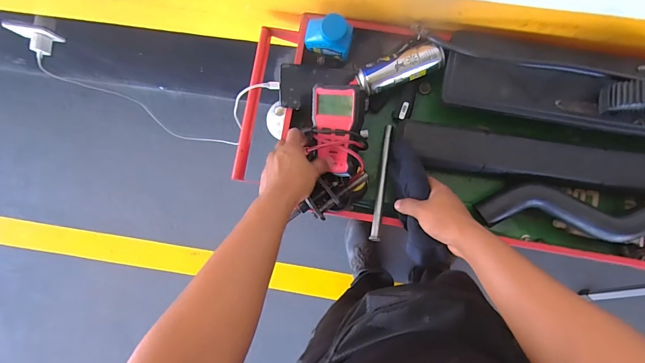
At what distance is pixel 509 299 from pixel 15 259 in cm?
176.4

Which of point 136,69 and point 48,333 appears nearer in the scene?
point 136,69

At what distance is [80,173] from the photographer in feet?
4.746

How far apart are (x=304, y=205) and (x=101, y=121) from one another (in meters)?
1.203

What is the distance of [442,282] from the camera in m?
0.790

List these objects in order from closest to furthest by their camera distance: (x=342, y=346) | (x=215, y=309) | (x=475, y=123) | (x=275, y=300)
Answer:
(x=215, y=309) → (x=342, y=346) → (x=475, y=123) → (x=275, y=300)

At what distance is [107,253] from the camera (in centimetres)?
143.9

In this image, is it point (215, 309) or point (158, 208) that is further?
point (158, 208)

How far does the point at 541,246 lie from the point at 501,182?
5.14 inches

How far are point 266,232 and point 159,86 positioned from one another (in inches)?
46.57

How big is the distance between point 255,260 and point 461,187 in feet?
1.383

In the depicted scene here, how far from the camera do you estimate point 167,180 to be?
4.562 feet

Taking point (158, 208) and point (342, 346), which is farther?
point (158, 208)

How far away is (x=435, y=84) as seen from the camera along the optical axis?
0.622 m

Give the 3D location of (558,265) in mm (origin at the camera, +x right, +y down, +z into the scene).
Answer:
(878, 312, 1246)

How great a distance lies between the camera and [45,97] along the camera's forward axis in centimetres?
142.1

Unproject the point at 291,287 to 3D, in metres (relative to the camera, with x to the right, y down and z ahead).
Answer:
(-0.109, 0.385, 1.276)

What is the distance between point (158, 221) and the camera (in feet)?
4.719

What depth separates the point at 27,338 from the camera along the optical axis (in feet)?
4.720

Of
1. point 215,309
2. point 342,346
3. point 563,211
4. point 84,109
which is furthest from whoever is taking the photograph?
point 84,109

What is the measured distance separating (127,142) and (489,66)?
1333mm

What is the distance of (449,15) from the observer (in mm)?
546

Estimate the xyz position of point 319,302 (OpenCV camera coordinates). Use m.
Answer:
(-0.009, 0.435, 1.266)
